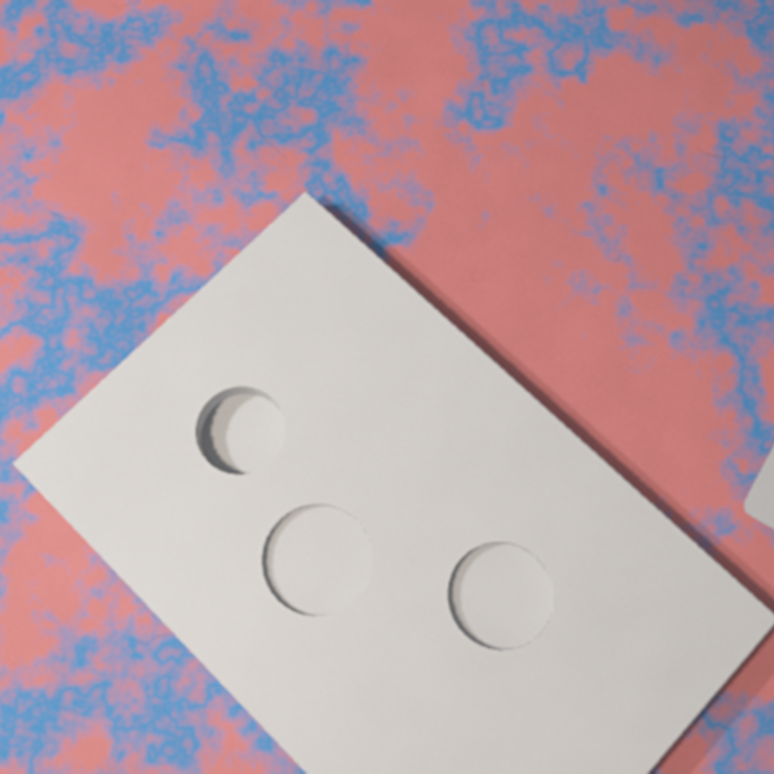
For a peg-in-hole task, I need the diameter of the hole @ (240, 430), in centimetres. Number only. 3
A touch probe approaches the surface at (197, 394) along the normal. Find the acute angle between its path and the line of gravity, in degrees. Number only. 1
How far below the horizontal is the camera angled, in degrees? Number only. 75
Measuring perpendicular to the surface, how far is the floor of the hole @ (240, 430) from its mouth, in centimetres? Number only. 1
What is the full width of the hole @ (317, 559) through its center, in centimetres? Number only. 3
